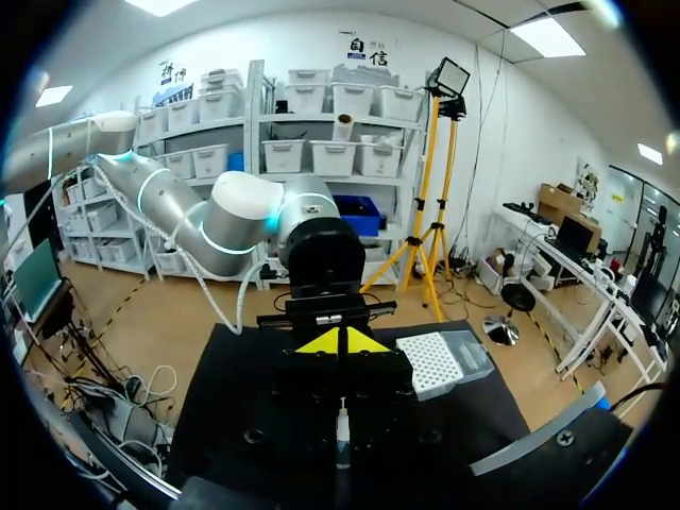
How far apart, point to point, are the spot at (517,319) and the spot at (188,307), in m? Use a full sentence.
The straight-line distance between the spot at (517,319) and the spot at (188,307) is 2.90 metres.
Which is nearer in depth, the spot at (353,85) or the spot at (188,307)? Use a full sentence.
Of the spot at (353,85) and the spot at (188,307), the shallower in depth is the spot at (353,85).
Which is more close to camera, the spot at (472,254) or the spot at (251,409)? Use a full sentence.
From the camera's viewpoint, the closer of the spot at (472,254) and the spot at (251,409) is the spot at (251,409).
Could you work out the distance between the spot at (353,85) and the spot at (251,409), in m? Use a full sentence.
The spot at (251,409) lies at a distance from the spot at (353,85) of about 1.65 metres.
